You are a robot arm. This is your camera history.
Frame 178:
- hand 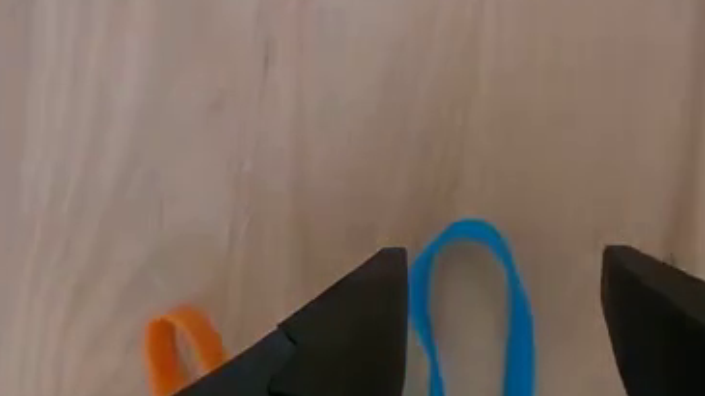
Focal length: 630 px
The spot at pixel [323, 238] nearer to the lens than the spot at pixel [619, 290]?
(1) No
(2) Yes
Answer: 1
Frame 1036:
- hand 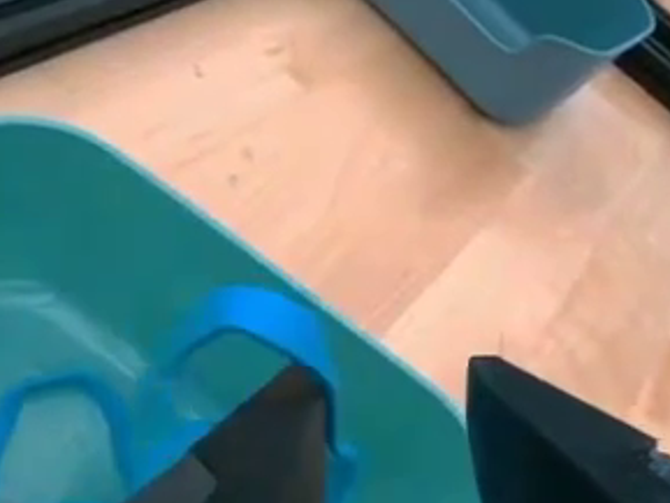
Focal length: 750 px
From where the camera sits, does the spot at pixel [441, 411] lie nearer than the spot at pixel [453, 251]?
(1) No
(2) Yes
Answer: 2
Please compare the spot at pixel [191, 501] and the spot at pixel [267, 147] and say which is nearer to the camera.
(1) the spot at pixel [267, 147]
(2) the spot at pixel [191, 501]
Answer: 2
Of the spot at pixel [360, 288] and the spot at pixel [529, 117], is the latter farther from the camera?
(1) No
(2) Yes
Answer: 2
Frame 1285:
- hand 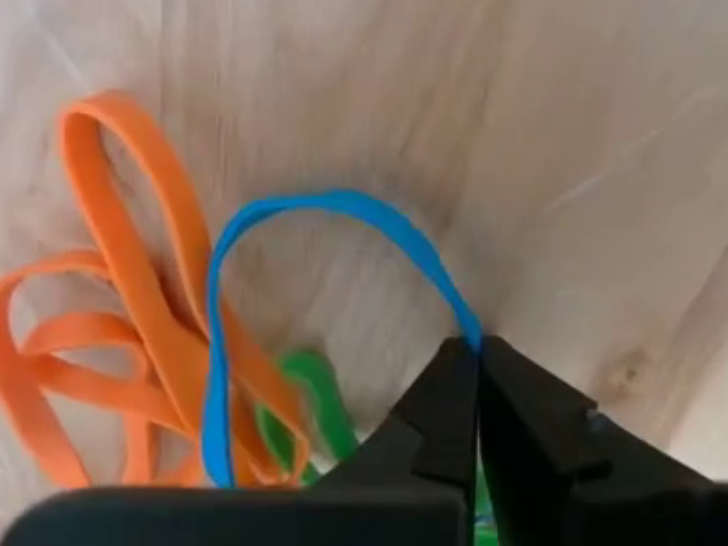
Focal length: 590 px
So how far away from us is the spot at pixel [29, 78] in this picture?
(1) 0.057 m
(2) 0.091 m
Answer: 2
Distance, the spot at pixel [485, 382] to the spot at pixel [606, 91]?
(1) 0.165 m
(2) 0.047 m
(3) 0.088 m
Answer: 2
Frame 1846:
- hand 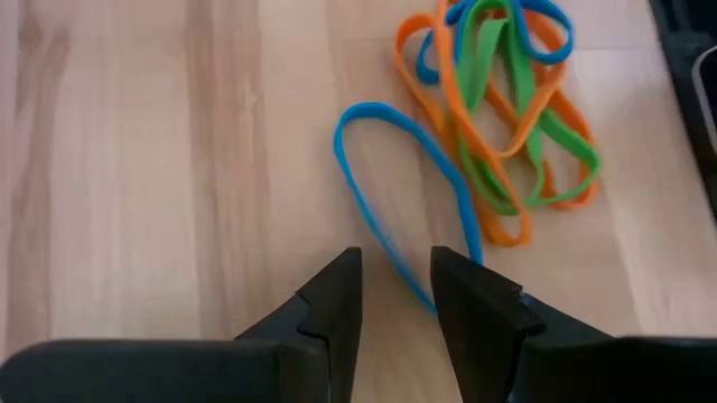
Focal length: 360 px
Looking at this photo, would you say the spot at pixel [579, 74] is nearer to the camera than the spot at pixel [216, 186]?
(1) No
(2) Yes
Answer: 1
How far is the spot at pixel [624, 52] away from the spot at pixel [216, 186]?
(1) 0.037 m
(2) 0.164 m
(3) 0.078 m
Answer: 2
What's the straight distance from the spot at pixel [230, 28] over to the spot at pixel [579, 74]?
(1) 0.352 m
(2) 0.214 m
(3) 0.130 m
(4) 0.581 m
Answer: 3
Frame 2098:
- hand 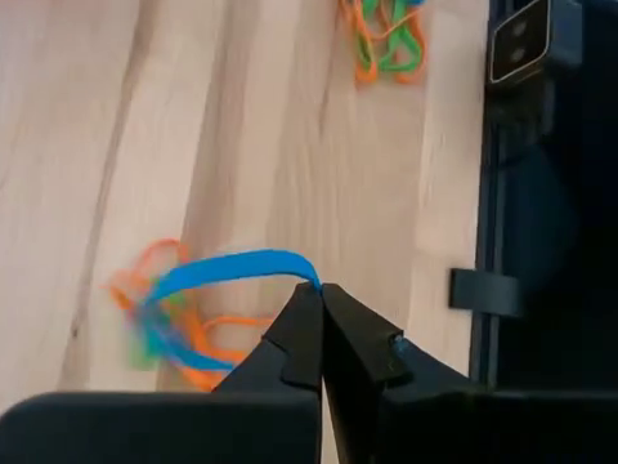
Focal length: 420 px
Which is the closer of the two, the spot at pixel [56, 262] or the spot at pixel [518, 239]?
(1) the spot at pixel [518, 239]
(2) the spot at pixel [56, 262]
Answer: 2
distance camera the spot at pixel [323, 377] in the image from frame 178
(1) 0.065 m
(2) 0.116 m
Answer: 1
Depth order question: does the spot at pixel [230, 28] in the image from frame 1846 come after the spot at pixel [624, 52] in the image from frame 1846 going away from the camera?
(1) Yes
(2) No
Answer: 2
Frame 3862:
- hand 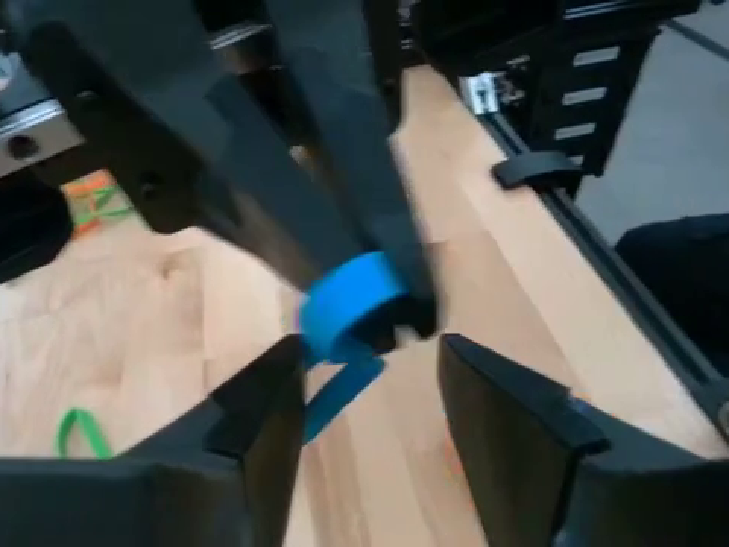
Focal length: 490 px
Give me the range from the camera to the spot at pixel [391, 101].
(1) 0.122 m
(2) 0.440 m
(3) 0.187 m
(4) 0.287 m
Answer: 1
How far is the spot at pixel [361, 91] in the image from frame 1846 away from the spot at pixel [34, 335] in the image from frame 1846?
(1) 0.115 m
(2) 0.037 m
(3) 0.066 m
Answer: 1
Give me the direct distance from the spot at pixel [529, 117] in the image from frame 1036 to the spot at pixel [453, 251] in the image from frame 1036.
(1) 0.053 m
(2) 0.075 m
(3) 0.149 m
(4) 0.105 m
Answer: 4
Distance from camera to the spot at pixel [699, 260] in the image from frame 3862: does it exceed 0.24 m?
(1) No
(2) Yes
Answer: 2
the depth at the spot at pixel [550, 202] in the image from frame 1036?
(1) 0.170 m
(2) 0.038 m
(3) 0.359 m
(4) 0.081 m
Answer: 3
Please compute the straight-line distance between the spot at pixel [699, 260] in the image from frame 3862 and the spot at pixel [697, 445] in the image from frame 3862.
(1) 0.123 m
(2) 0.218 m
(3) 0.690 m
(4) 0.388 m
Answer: 4
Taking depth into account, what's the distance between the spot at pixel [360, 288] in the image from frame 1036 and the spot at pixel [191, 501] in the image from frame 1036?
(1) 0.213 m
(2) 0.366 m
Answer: 1
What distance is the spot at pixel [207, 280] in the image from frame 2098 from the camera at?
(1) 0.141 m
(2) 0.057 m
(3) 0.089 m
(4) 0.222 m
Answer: 4
